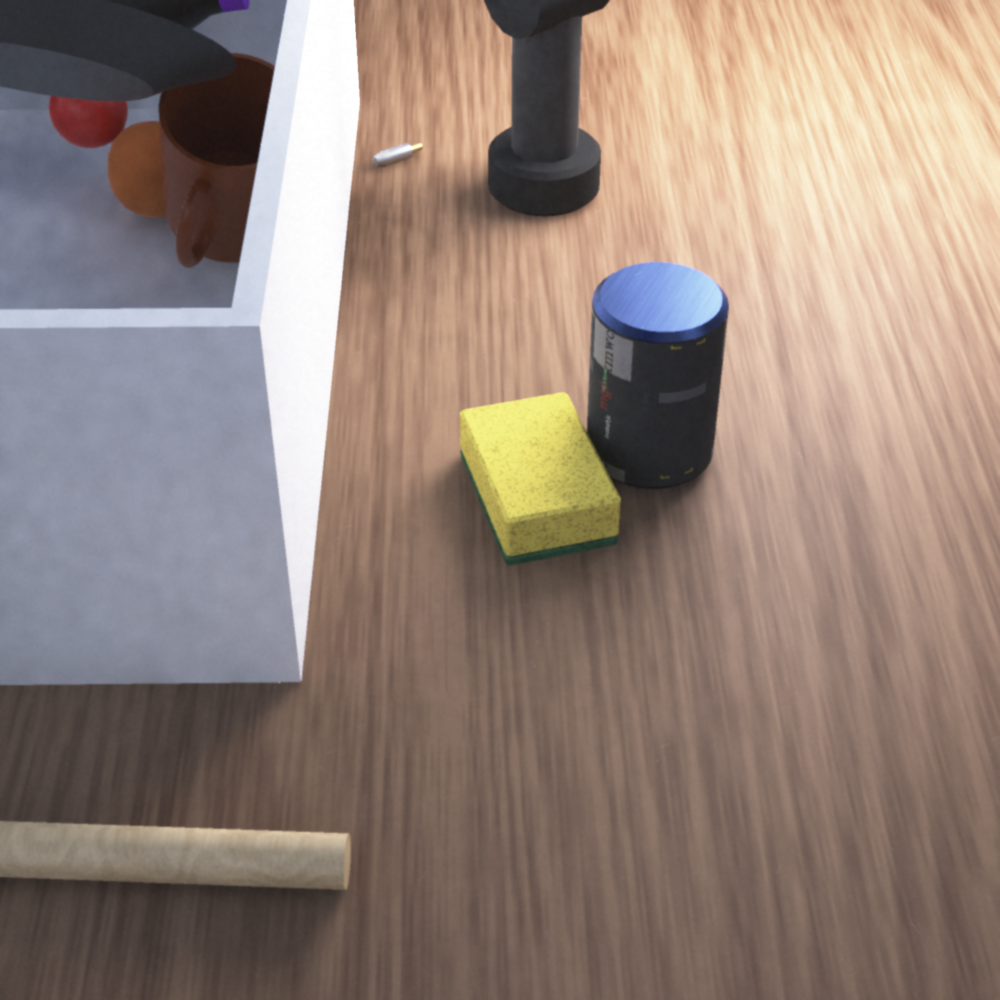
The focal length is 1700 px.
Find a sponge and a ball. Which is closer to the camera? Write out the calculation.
Sponge: pixel (539, 478), depth: about 92.4 cm
Ball: pixel (88, 120), depth: about 113.4 cm
Comparison: 92.4 < 113.4
Closer: sponge
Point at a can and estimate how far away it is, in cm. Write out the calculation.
Position in the image: (656, 373)
Edge pixels: (650, 488), (662, 262)
Size in pixels = sqrt((662 - 650)^2 + (488 - 262)^2) = 226 px
True size: about 12.7 cm
Distance = focal length * true size / size in pixels = 1700 * 12.7 / 226 = 95.5 cm
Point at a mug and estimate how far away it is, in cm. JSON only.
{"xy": [219, 138], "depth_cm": 113.5}
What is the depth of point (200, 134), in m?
1.122
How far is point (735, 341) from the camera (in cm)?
107.6
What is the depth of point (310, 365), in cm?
92.0
